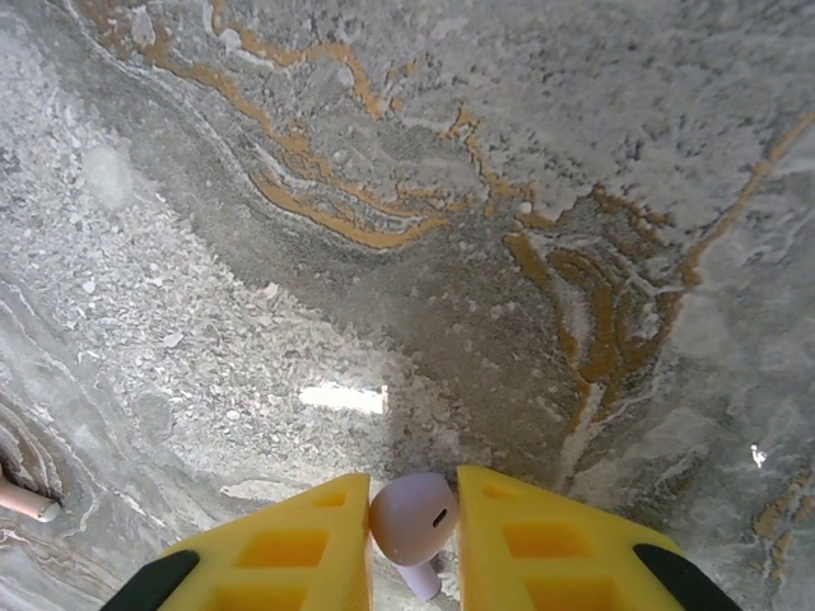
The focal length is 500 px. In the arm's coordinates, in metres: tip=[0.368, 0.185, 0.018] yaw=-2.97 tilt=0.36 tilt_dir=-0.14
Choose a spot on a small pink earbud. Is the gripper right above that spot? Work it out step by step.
Small pink earbud: at (414, 512)
Where the gripper would land: (414, 494)
Error right in the picture ≈ 0.002 m
Error up in the picture ≈ 0.002 m
Picture right, in the arm's axes = (cos(yaw), sin(yaw)) = (cos(-2.97), sin(-2.97)) = (-0.985, -0.171)
Picture up, in the arm's axes = (-sin(yaw), cos(yaw)) = (0.171, -0.985)
Move = error right × picture right + error up × picture up = 0.002 × (-0.985, -0.171) + 0.002 × (0.171, -0.985) = (-0.002, -0.002) m
New position = tip + move = (0.368, 0.185) + (-0.002, -0.002) = (0.366, 0.183) m
Distance to move = √((-0.002)² + (-0.002)²) = 0.003 m
Lined up (within 0.02 m)? 0.003 < 0.02, so yes
